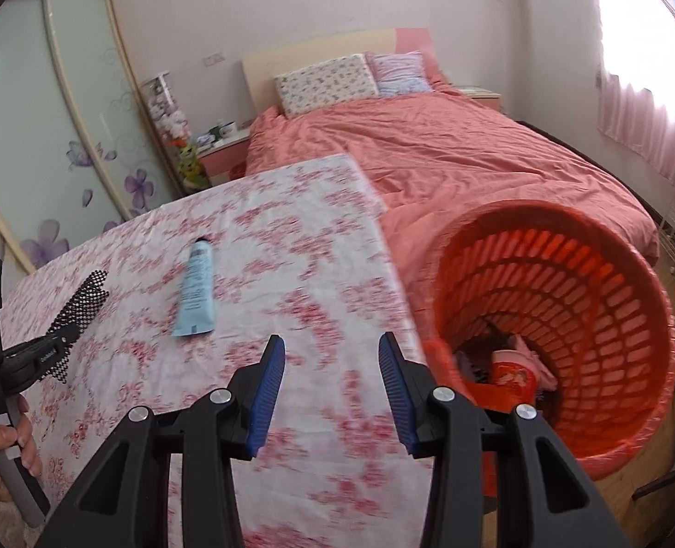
Operator: the depth at the pale blue tube located at column 196, row 293, in millimetres? Tell me briefly.
Robot: Roughly 220 millimeters.
Operator: the depth at the bed located at column 450, row 155, in millimetres? Tell me briefly.
Robot: Roughly 900 millimeters.
Operator: the depth at the spot at pixel column 386, row 220, in millimetres? Tell me briefly.
Robot: Roughly 660 millimeters.
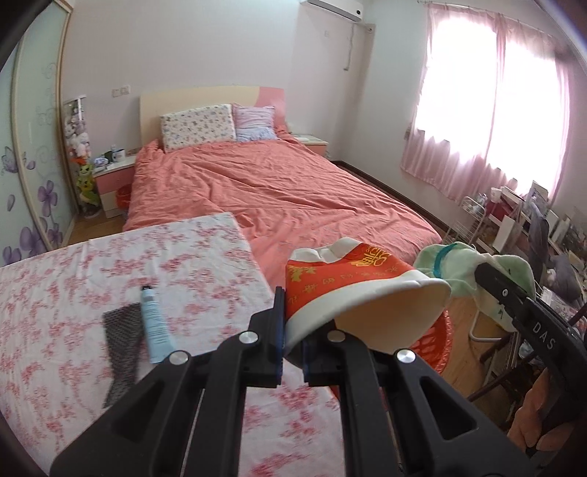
Operator: the depth at the blue tube located at column 156, row 323, in millimetres? Tell me briefly.
Robot: Roughly 225 millimeters.
Operator: the depth at the table located at column 110, row 264, in millimetres? Tell me briefly.
Robot: Roughly 295 millimeters.
Operator: the depth at the spot at pixel column 257, row 58, in millimetres? Tell me briefly.
Robot: Roughly 1695 millimeters.
